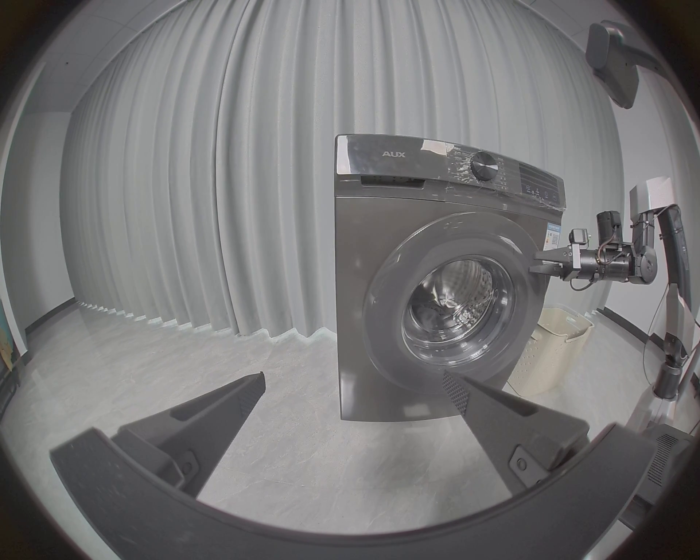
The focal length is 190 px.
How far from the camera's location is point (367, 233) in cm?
36.0

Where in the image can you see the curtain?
[183, 183]

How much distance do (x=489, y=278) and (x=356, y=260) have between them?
364mm

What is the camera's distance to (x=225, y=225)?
81.4 cm

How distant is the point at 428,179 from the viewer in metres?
0.31

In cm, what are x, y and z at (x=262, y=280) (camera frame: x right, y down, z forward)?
(-44.8, 0.3, 92.8)

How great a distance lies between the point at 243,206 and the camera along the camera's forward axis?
0.84 meters

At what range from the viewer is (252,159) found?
28.81 inches

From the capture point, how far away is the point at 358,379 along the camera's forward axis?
1.613ft

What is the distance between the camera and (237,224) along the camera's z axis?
864mm

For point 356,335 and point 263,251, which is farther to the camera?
point 263,251

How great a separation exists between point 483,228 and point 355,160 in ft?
0.97

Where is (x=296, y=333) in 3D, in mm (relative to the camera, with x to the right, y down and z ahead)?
(-318, 324, 1105)

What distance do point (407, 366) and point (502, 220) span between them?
0.42 m

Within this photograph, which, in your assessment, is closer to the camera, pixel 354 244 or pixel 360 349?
pixel 354 244

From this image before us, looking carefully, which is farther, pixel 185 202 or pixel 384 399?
pixel 185 202

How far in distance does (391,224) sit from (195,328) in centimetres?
139.8

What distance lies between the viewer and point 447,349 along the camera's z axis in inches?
19.66
